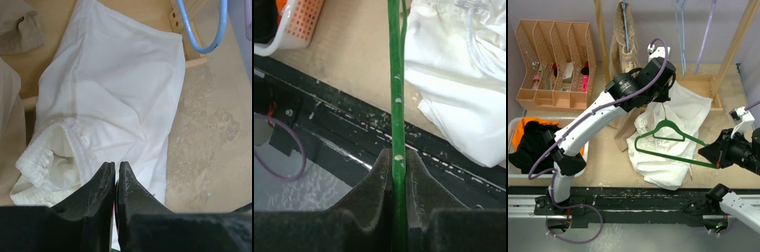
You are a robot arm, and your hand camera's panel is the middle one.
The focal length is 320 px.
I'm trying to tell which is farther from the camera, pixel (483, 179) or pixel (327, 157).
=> pixel (327, 157)
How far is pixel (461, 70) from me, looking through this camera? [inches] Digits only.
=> 16.6
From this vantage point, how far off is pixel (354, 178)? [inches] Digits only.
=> 21.8
